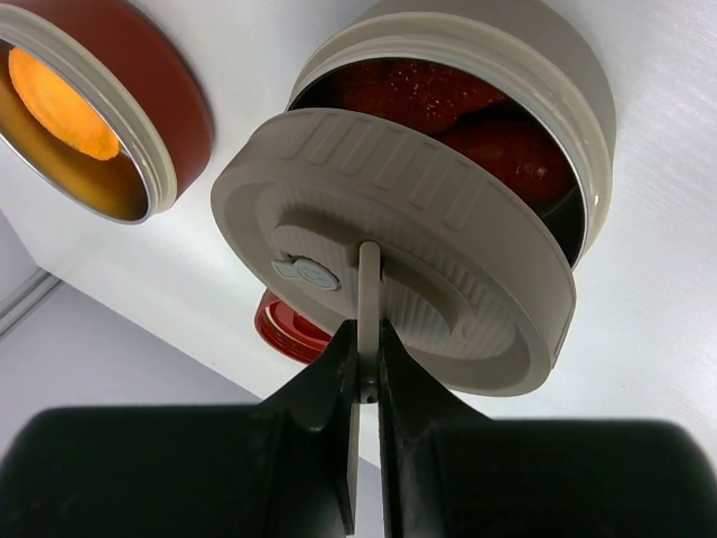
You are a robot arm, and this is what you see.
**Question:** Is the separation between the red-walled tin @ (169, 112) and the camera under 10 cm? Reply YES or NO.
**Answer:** NO

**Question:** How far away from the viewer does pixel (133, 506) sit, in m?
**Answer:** Somewhere near 0.03 m.

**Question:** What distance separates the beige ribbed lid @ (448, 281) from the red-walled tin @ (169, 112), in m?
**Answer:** Approximately 0.17 m.

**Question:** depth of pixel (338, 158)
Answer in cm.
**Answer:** Somewhere near 10 cm.

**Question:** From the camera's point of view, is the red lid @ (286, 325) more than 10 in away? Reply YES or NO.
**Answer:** YES

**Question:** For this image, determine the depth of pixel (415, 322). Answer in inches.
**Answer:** 5 in, roughly.

